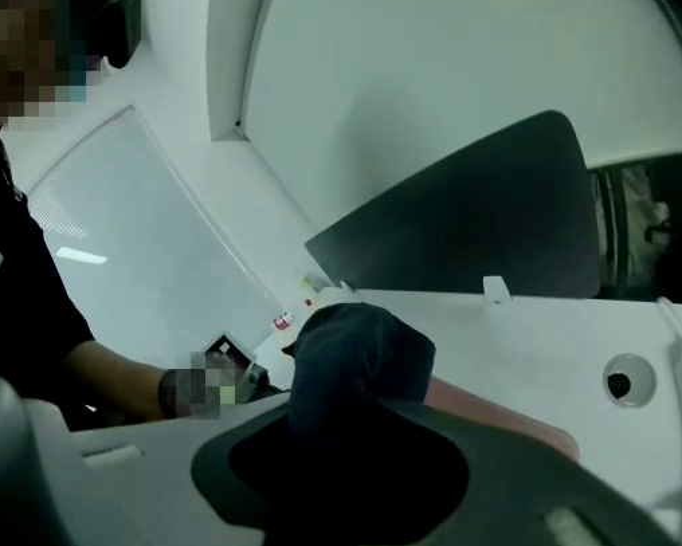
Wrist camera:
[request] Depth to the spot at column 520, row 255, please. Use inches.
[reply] 8.9
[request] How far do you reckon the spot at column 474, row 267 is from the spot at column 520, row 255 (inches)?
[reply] 3.2
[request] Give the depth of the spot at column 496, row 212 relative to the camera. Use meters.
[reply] 0.222
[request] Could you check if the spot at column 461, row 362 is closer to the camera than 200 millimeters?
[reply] No
